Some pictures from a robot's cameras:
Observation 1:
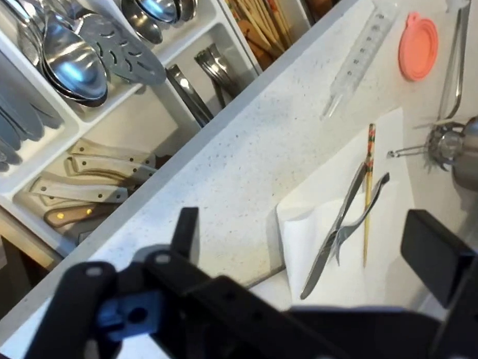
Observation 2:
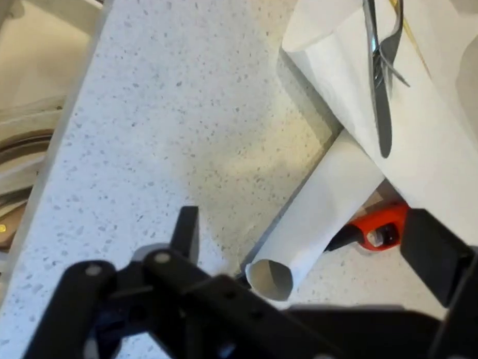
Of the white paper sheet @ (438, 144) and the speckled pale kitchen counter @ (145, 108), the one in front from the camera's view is the speckled pale kitchen counter.
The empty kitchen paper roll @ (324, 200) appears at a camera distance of twenty-nine centimetres.
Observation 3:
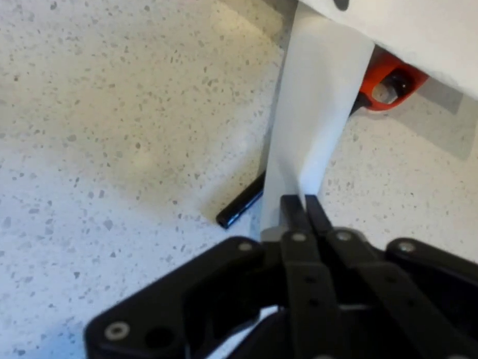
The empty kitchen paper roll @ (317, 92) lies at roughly twenty-two centimetres from the camera.
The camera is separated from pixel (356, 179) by twenty-nine centimetres.
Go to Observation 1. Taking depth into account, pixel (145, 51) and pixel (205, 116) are thirteen centimetres apart.
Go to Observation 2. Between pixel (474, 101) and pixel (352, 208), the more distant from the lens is pixel (474, 101).
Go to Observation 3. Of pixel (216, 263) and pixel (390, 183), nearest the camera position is pixel (216, 263).
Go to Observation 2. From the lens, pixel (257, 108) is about thirty centimetres away.
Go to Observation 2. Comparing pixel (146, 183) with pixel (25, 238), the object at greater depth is pixel (146, 183).
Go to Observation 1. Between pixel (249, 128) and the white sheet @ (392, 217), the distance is thirty-six centimetres.
